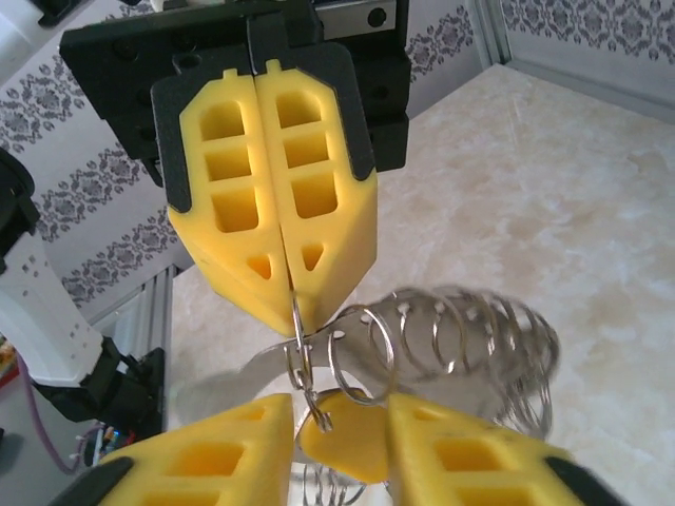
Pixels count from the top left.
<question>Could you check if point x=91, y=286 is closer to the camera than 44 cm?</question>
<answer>Nope</answer>
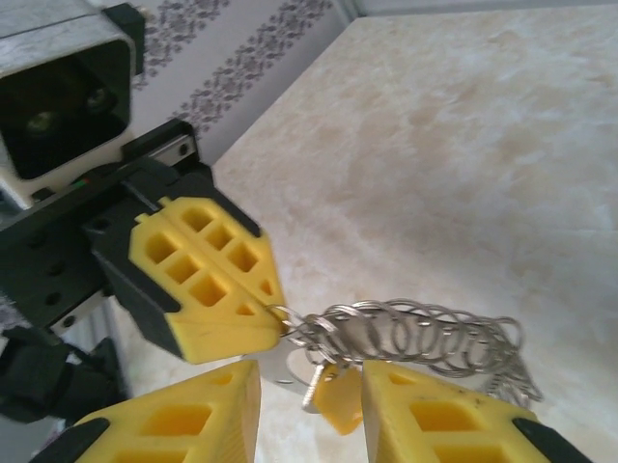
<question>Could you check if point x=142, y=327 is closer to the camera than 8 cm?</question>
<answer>Nope</answer>
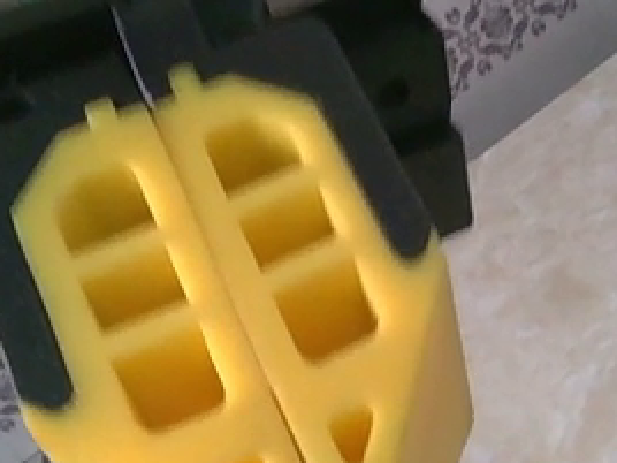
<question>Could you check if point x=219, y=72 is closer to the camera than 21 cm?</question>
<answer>Yep</answer>
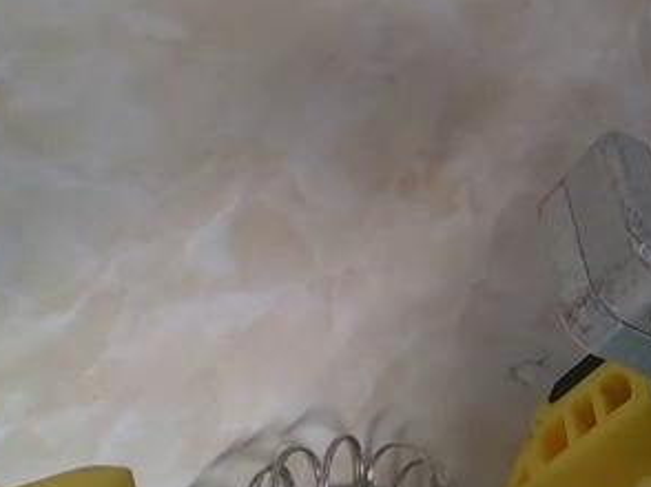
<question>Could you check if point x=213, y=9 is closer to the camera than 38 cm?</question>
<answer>Yep</answer>
